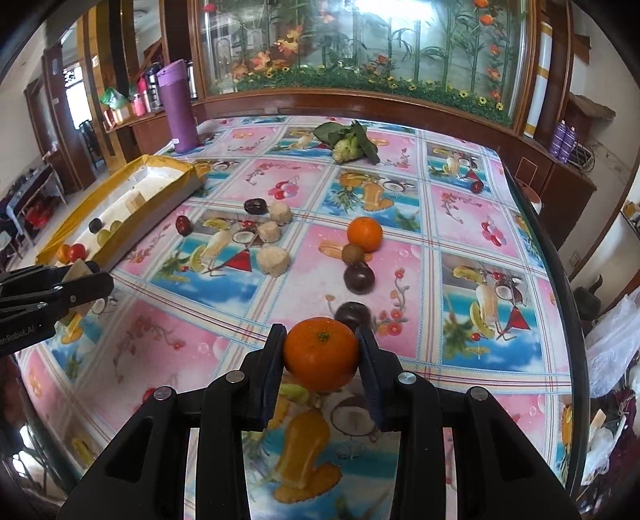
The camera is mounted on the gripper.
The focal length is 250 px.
How much farther point [443, 136] is than point [399, 221] from the camera: 5.6 in.
Seen from the camera, point [455, 399] lies at a depth of 2.6 in.
The vector from point [455, 399] to point [399, 221] has a length of 9.3 in.
The camera depth at point [330, 223] is 10.6 in.
The estimated depth of point [489, 275] from the camera is 8.6 in.
